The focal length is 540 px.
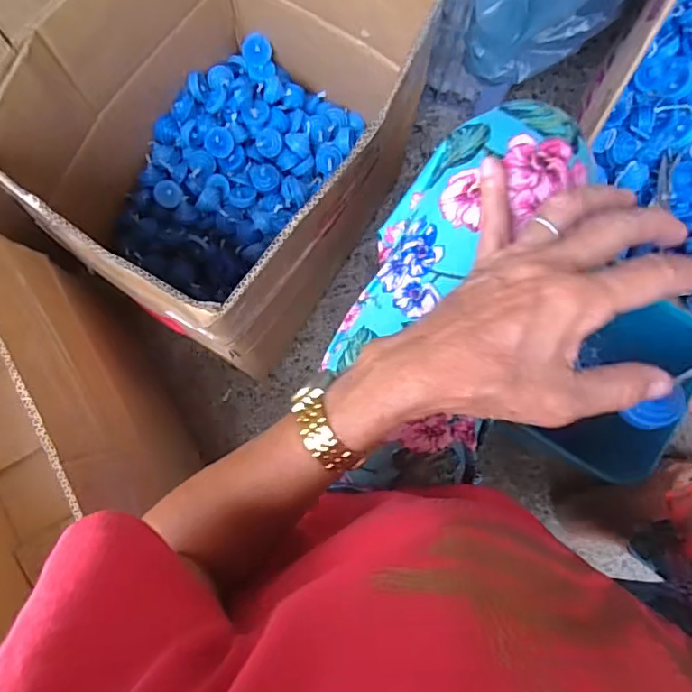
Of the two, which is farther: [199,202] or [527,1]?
[199,202]

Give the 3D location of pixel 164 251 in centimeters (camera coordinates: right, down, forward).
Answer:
(-22.7, -11.8, 65.9)

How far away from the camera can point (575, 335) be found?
0.24 metres

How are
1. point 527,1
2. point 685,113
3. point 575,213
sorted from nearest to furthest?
point 575,213 < point 527,1 < point 685,113

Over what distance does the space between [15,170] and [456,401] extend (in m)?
0.46

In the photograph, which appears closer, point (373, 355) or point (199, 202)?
point (373, 355)

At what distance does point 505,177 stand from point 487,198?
1.7 centimetres

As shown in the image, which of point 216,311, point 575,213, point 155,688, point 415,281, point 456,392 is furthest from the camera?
point 216,311

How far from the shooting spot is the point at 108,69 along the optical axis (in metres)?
0.54

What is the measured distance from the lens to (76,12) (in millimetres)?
468

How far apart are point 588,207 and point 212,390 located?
570 mm

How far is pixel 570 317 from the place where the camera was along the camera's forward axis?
0.24m

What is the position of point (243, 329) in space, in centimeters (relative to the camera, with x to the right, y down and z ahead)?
(-9.1, -1.5, 47.0)

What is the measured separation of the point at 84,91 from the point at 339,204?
11.46 inches

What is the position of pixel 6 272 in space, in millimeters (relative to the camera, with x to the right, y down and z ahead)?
(-291, -63, 445)

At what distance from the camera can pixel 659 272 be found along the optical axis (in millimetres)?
242

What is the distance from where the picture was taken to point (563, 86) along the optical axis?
84.3 cm

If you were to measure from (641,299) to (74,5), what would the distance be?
1.691 ft

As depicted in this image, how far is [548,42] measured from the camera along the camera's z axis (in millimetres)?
554

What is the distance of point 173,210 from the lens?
0.67 meters

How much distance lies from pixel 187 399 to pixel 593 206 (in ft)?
1.88

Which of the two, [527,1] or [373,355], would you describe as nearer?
[373,355]

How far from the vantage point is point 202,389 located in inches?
28.98
